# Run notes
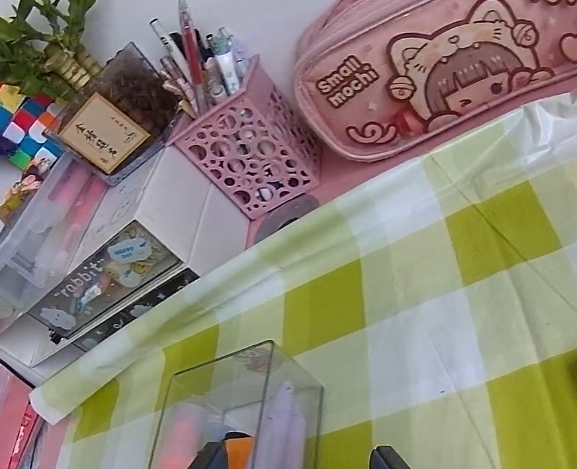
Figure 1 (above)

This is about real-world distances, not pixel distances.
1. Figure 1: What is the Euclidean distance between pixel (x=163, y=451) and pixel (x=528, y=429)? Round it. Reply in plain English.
Around 0.17 m.
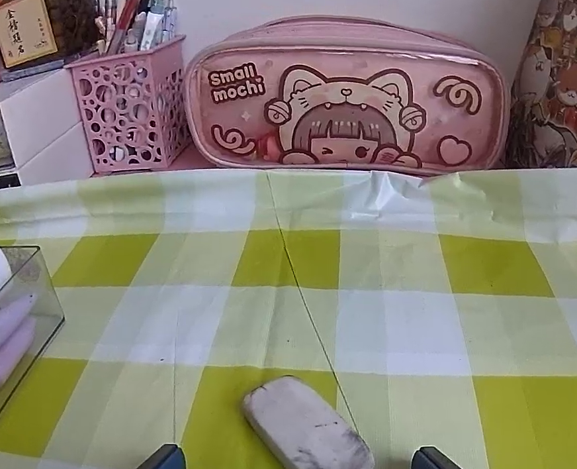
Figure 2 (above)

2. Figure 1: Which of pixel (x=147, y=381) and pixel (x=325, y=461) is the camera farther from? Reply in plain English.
Pixel (x=147, y=381) lies farther out.
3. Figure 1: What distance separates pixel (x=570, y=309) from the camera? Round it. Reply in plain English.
Looks like 0.18 m.
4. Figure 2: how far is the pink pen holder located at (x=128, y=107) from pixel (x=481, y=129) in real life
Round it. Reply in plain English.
Best guess: 0.26 m.
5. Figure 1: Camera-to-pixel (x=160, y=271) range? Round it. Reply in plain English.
Pixel (x=160, y=271) sits about 0.32 m away.
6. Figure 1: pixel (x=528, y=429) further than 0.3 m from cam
No.
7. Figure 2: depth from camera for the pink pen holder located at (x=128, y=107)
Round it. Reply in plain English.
Around 0.36 m.
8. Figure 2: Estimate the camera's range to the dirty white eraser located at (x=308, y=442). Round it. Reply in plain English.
0.15 m.
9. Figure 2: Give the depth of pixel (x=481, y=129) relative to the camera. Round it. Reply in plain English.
I'd estimate 0.32 m.
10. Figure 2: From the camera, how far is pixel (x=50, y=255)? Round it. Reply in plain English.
Its depth is about 0.29 m.
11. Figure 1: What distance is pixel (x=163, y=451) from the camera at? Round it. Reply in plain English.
About 0.22 m from the camera.
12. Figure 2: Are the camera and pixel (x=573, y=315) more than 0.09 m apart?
Yes.
